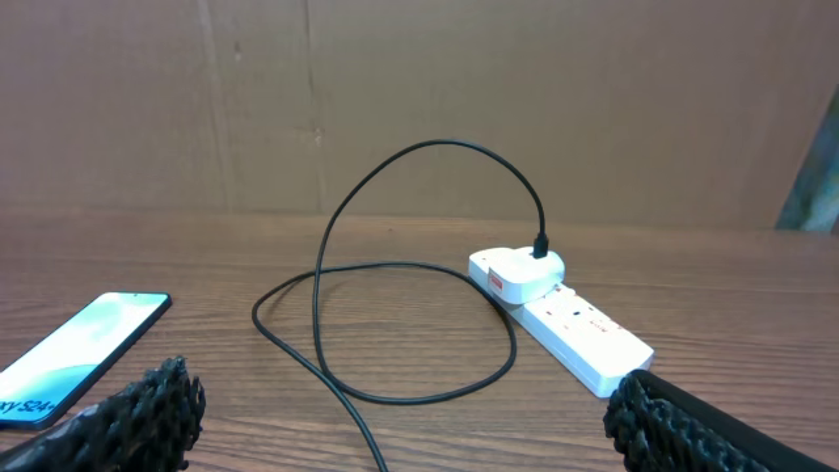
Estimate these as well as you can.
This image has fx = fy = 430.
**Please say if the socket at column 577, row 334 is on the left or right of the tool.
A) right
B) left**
A

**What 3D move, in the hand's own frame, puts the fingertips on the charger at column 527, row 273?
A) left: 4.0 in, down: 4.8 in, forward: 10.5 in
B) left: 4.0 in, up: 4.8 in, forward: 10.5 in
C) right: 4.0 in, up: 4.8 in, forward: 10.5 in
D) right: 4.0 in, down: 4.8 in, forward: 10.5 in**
D

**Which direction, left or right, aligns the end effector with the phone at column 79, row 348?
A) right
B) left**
B

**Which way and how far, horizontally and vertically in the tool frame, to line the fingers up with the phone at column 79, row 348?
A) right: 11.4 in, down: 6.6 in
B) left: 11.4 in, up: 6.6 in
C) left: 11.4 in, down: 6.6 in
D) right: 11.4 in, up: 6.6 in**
C

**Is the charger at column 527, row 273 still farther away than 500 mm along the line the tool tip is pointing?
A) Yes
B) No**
B

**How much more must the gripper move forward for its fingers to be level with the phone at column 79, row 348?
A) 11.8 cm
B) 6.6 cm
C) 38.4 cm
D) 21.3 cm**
D

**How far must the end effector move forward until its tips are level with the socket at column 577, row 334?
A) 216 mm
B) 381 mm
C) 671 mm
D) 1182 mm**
A

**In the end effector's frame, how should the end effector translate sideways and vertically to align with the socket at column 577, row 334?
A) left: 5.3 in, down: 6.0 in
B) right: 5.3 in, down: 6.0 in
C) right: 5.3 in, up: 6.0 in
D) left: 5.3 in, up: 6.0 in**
B

